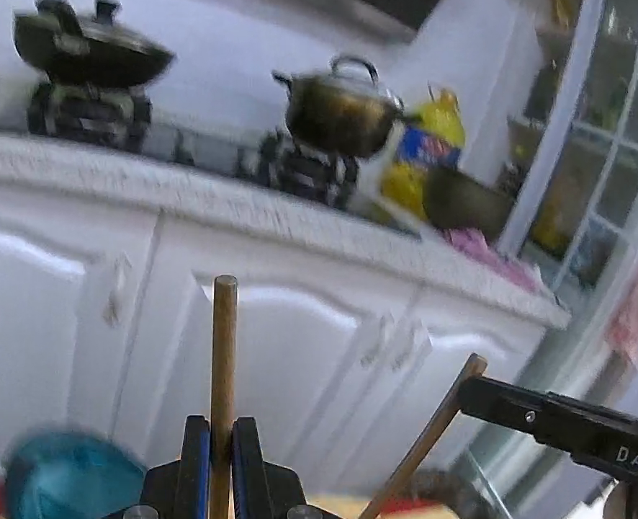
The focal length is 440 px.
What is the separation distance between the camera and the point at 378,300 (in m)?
0.740

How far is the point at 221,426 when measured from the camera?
108 millimetres

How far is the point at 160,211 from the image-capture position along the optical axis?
21.75 inches

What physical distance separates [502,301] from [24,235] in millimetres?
825

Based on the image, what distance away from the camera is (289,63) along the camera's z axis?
1.071 meters

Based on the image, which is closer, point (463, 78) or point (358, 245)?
point (358, 245)

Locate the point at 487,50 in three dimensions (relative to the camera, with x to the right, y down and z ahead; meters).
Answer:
(0.566, -0.669, 1.234)

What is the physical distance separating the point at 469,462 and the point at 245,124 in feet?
3.502

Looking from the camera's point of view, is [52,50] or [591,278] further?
[591,278]

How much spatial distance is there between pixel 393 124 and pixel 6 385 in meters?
0.866

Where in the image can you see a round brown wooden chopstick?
(223, 375)

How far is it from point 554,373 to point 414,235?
1.811ft

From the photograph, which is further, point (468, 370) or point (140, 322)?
point (140, 322)

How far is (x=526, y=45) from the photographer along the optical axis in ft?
4.159

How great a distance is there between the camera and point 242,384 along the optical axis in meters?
0.724

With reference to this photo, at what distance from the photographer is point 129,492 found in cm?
27.6

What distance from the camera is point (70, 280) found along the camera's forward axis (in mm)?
544

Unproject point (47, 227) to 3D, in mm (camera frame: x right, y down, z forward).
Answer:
(-350, -53, 502)
